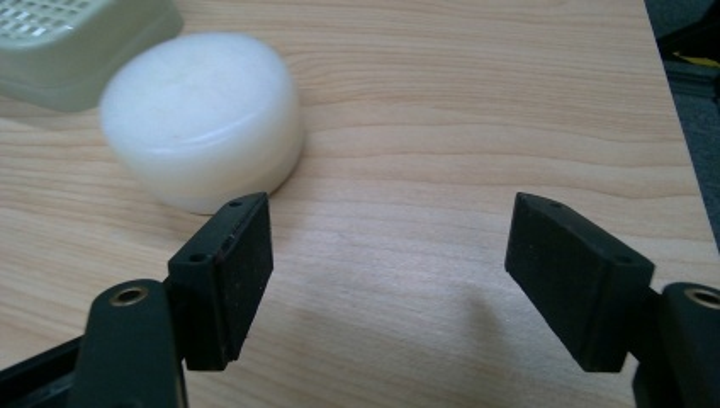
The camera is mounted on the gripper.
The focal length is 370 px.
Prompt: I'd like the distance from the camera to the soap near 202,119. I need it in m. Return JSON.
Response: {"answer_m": 0.112}

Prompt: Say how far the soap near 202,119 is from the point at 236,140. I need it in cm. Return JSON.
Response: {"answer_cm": 1.2}

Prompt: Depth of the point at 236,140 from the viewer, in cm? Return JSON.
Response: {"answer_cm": 11.2}

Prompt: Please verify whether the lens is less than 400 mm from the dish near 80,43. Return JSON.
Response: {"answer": true}

